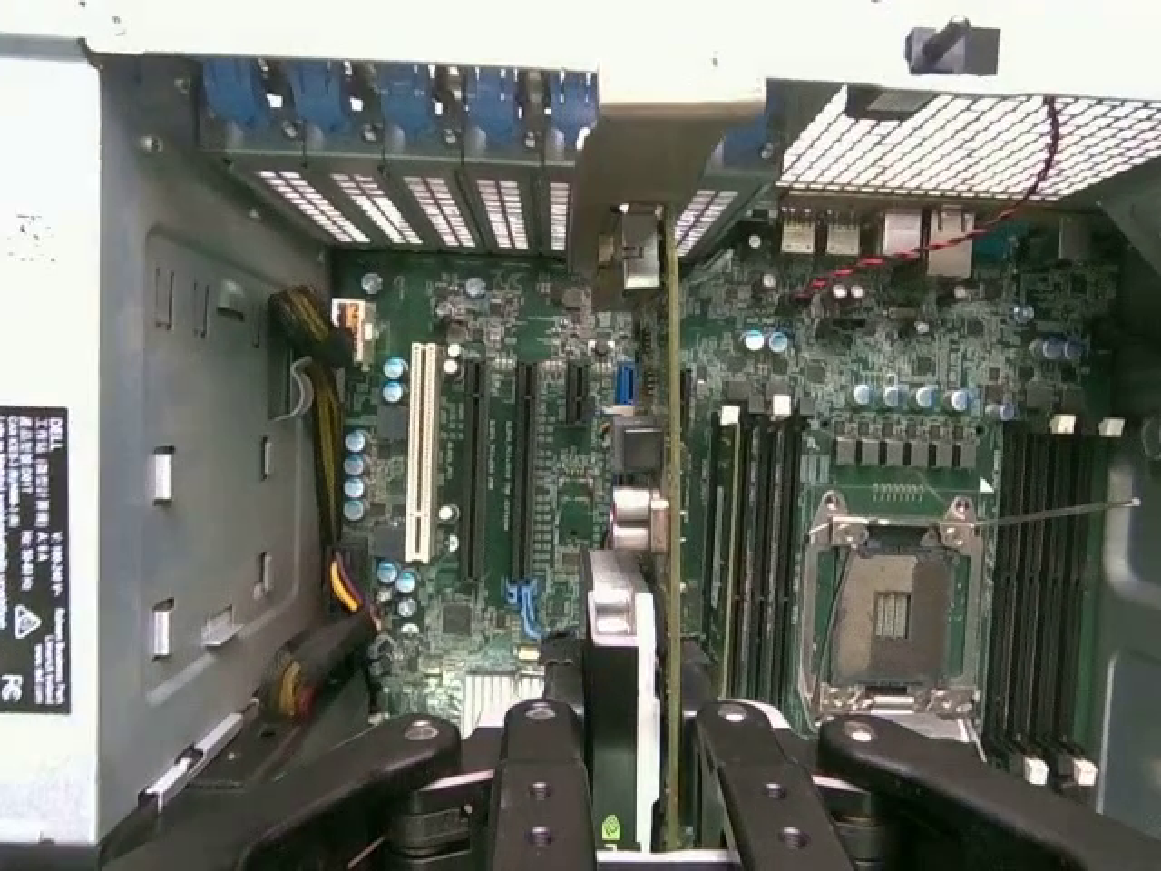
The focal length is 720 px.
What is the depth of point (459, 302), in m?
0.291
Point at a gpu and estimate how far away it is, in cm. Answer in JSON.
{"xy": [619, 665], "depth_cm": 11.9}
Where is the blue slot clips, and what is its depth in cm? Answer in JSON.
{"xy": [390, 91], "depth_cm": 16.6}
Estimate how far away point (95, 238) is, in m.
0.145
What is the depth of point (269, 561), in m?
0.240
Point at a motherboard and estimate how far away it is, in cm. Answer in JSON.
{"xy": [871, 363], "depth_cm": 29.6}
